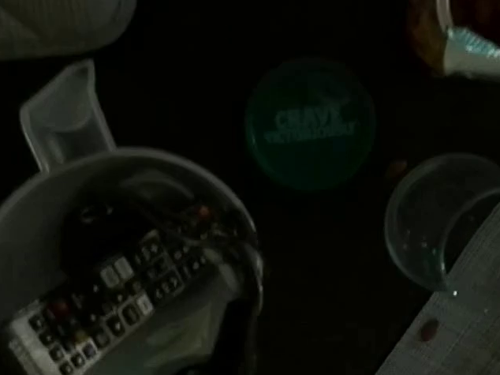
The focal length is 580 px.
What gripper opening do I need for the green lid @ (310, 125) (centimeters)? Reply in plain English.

The real-world width of the green lid @ (310, 125) is close to 8.6 cm.

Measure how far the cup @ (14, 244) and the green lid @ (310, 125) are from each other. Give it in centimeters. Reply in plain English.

The segment joining the cup @ (14, 244) and the green lid @ (310, 125) has a length of 19.0 cm.

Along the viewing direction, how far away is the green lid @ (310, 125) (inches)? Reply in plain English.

In camera coordinates, the green lid @ (310, 125) has a depth of 14.7 in.

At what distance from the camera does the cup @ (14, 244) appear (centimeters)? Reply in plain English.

The estimated depth of the cup @ (14, 244) from the camera is 27.3 cm.

